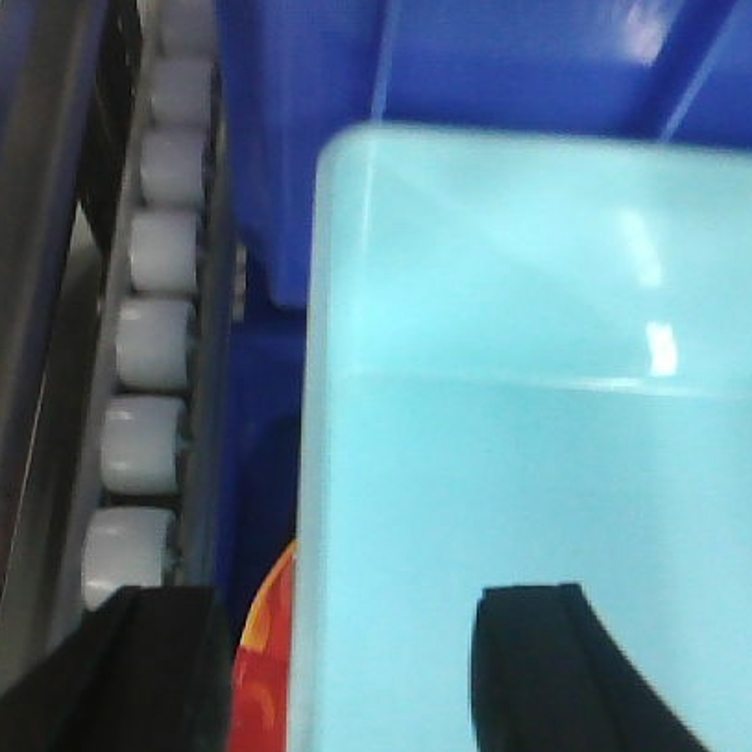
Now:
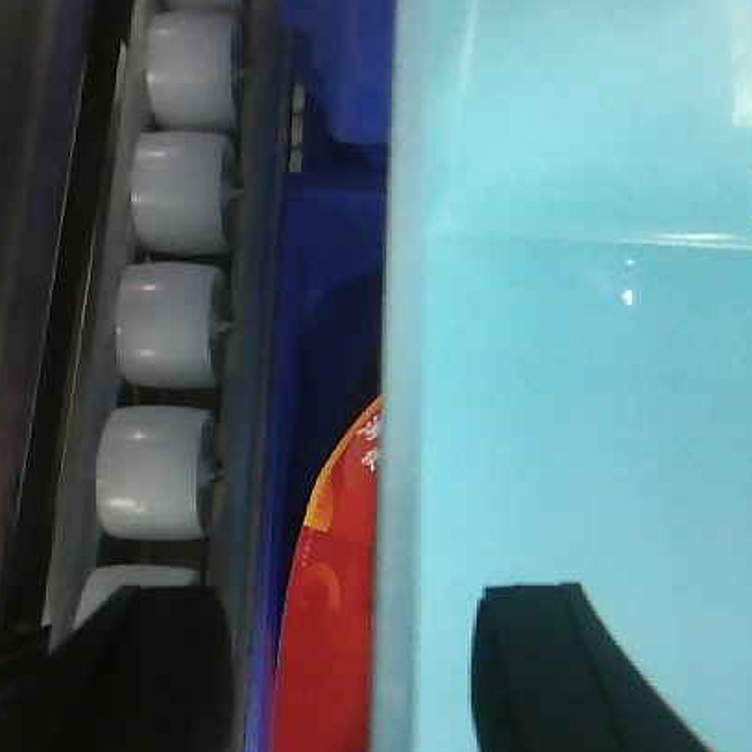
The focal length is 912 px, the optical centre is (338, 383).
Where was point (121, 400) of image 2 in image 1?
[101, 504]
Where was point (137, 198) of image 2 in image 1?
[120, 348]
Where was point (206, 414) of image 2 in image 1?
[169, 513]
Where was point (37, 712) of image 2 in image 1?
on the gripper
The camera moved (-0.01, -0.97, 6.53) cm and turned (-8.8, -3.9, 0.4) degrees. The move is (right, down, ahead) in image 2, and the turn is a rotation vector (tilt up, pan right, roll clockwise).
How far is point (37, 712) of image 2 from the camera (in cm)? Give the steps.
Same point in image 1: it moves with the camera, so can't triangulate
Depth by eye ≈ 8.5 cm
